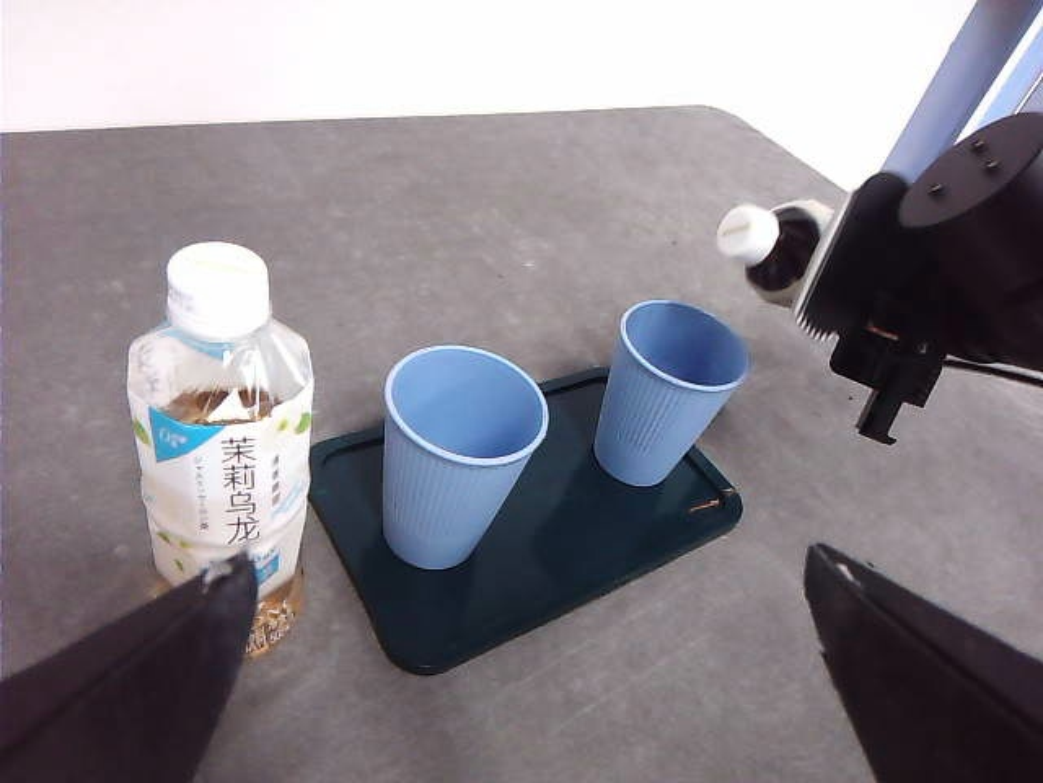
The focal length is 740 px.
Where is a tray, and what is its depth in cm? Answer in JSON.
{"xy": [574, 534], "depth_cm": 46.9}
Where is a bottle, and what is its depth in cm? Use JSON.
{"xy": [219, 379], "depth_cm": 25.1}
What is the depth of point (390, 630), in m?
0.388
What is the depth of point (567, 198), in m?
0.805
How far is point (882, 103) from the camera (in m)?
1.467
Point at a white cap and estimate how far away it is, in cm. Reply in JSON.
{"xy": [219, 302], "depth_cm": 23.8}
